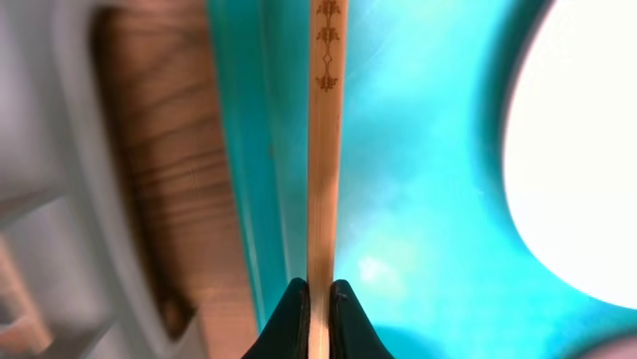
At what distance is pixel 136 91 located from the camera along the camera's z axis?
5.23 inches

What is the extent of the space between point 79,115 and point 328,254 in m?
0.088

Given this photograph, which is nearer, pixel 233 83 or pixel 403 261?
pixel 233 83

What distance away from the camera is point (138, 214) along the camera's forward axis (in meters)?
0.158

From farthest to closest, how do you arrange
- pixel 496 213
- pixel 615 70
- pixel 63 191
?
pixel 496 213
pixel 615 70
pixel 63 191

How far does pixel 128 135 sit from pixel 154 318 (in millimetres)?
83

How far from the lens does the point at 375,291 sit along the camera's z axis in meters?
0.176

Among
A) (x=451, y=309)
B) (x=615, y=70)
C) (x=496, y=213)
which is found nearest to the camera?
(x=615, y=70)

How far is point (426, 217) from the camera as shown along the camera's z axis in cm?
15.7

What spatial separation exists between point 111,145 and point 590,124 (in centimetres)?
19.4

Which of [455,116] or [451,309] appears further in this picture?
[451,309]

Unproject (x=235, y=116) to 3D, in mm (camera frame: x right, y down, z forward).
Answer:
(-33, -25, 127)

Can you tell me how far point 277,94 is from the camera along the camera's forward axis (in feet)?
0.434

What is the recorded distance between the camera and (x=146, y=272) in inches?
6.22

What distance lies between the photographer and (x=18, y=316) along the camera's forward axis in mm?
92

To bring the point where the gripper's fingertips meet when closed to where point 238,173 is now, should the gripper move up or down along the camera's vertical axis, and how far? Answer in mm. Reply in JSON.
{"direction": "up", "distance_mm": 37}

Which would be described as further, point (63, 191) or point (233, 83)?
point (233, 83)

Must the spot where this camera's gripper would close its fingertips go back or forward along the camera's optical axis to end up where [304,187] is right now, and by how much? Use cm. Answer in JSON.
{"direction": "forward", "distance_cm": 5.4}

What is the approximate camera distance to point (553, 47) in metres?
0.114

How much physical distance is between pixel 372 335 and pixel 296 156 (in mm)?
93

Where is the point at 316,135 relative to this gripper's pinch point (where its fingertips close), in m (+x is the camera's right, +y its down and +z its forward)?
(0.000, -0.045, -0.017)

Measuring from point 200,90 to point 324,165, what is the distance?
8.1cm

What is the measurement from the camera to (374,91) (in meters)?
0.132

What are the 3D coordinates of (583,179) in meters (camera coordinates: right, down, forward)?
(0.111, 0.000, 0.134)

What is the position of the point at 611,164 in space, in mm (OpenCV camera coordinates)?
(122, -7, 133)

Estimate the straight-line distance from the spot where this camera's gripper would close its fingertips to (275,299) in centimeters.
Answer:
8.7

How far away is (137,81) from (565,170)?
180 mm
